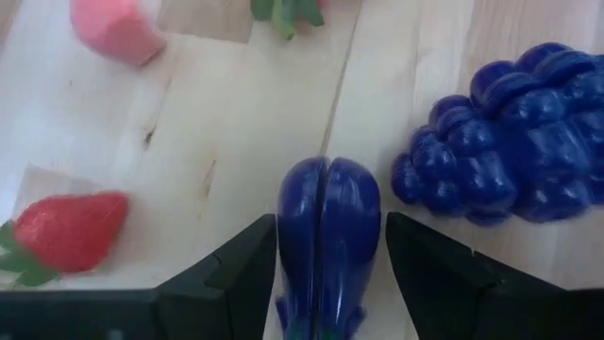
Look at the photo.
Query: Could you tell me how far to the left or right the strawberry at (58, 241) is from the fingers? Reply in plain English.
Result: Roughly 96 mm to the left for the strawberry at (58, 241).
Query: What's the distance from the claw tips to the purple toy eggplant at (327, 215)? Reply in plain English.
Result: The fingertips are 18 mm from the purple toy eggplant at (327, 215).
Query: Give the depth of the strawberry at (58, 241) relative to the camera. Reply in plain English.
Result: Roughly 106 mm from the viewpoint.
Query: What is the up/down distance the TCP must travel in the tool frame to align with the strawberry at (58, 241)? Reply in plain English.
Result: Approximately 4 mm down.
